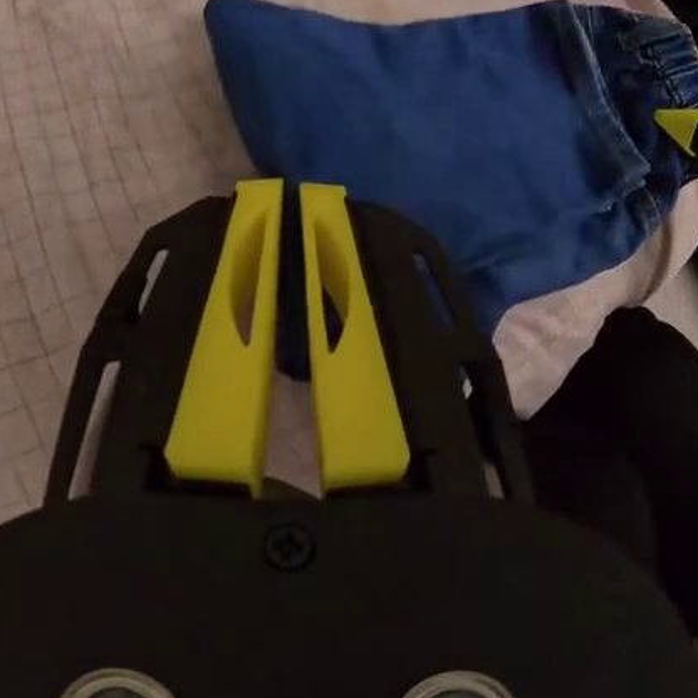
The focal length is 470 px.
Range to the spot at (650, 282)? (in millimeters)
It's 449 mm away.
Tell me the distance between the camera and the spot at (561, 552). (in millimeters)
Looks like 60 mm.
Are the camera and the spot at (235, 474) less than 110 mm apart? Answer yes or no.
Yes
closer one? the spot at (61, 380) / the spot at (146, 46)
The spot at (61, 380), I think.
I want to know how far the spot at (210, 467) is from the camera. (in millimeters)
70 mm.
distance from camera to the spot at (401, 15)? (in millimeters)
That's 357 mm.
